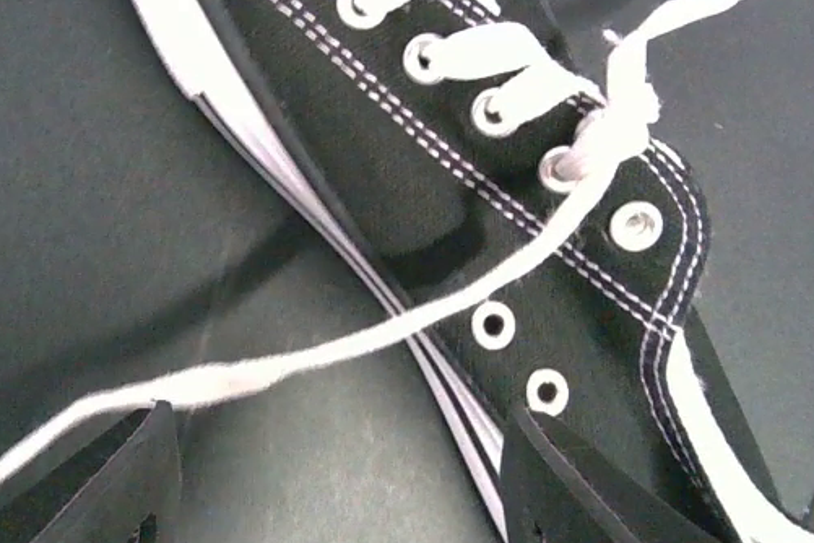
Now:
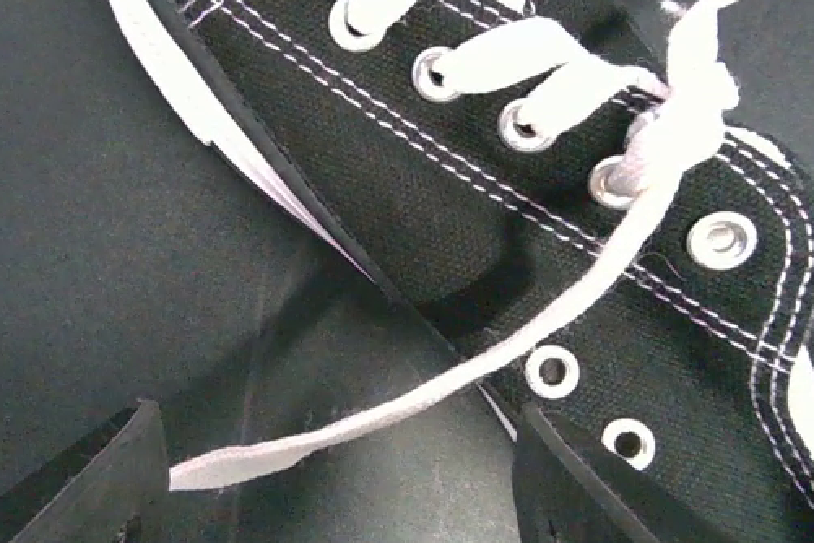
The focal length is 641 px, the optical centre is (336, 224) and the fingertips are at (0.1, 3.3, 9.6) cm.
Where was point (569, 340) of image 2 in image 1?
[508, 300]
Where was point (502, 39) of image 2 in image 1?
[486, 36]
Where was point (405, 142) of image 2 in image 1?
[388, 114]
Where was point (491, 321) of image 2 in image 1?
[447, 277]
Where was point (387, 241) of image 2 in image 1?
[365, 198]
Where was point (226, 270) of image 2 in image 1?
[195, 217]
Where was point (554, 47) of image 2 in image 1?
[526, 50]
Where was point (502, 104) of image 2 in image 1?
[477, 92]
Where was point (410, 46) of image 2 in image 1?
[405, 31]
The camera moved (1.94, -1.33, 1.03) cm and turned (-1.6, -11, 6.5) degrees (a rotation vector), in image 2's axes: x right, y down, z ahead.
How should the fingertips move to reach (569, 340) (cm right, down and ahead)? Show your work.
Same point in image 1: (508, 300)
Lens distortion: small
Without the rotation = (508, 300) rotated by (1.6, 11, -6.5) degrees = (655, 258)
Shift in x = 655 - 569 = 86 px
Pixels from centre = 655 - 336 = 319 px
Depth = (focal length · move right - pixels from centre · move ahead) / shift = (641 · 1.94 - 319 · 1.03) / 86 = (1243.54 - 328.57) / 86 = 914.97 / 86 = 10.6 cm
Right of the camera = (x - centre x) · depth / focal length = (569 - 336) · 10.6 / 641 = 3.9 cm
Down from the camera = (y - centre y) · depth / focal length = (340 - 224) · 10.6 / 641 = 1.9 cm
From the fingertips = (right, down, depth) - fingertips = (3.9, 1.9, 10.6) - (0.1, 3.3, 9.6) = (3.8, -1.4, 1.0) cm
Between the fingers? no
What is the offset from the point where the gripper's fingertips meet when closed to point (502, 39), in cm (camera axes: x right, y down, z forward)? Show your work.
Same point in image 1: (486, 36)
Lens distortion: small
Without the rotation = (486, 36) rotated by (1.6, 11, -6.5) degrees = (600, -21)
Shift in x = 600 - 502 = 98 px
Pixels from centre = 600 - 336 = 264 px
Depth = (focal length · move right - pixels from centre · move ahead) / shift = (641 · 1.94 - 264 · 1.03) / 98 = (1243.54 - 271.92) / 98 = 971.62 / 98 = 9.9 cm
Right of the camera = (x - centre x) · depth / focal length = (502 - 336) · 9.9 / 641 = 2.6 cm
Down from the camera = (y - centre y) · depth / focal length = (39 - 224) · 9.9 / 641 = -2.9 cm
From the fingertips = (right, down, depth) - fingertips = (2.6, -2.9, 9.9) - (0.1, 3.3, 9.6) = (2.5, -6.2, 0.3) cm
Between the fingers? no
